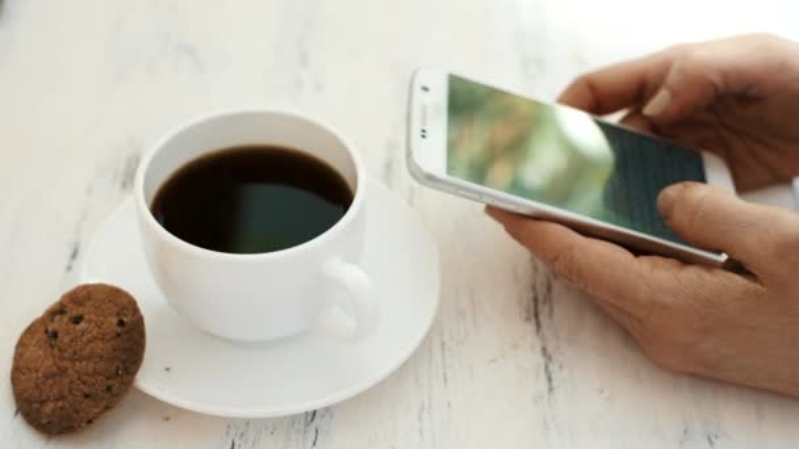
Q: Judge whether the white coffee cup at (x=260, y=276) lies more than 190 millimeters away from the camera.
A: yes
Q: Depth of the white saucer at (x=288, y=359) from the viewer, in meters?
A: 0.432 meters
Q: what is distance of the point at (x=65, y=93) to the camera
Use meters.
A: 0.558 meters
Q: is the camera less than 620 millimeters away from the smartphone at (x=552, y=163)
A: yes
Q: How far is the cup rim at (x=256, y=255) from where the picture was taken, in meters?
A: 0.398 meters
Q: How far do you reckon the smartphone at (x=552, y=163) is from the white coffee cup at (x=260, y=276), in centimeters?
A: 15.0 centimeters
